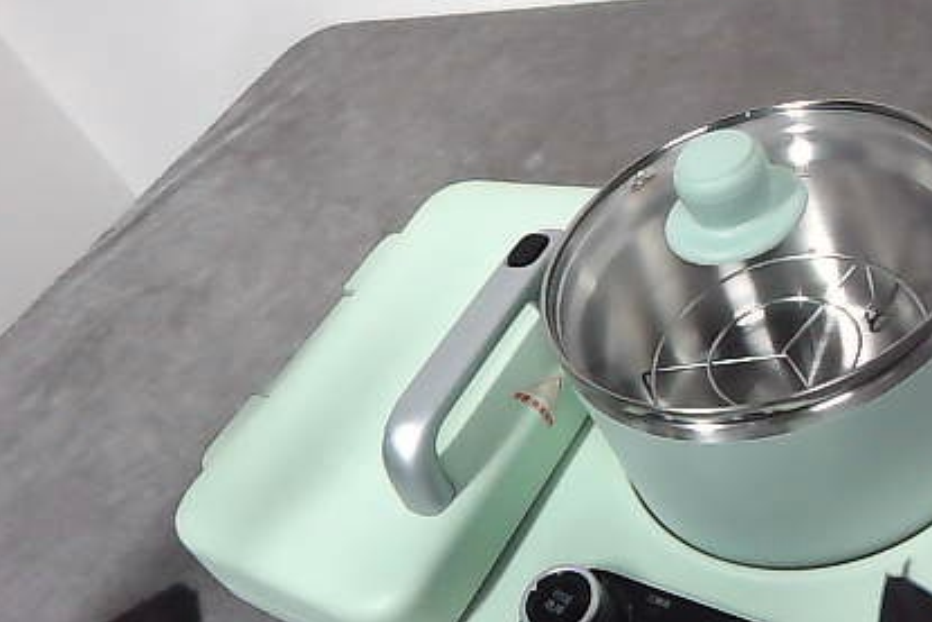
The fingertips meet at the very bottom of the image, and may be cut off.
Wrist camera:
right of the claw: the chrome handle at (423, 486)?
Answer:
no
How far is the chrome handle at (423, 486) in front of your fingers, counting only the direction they point? Tell me briefly.
Answer:
The chrome handle at (423, 486): 26 cm.
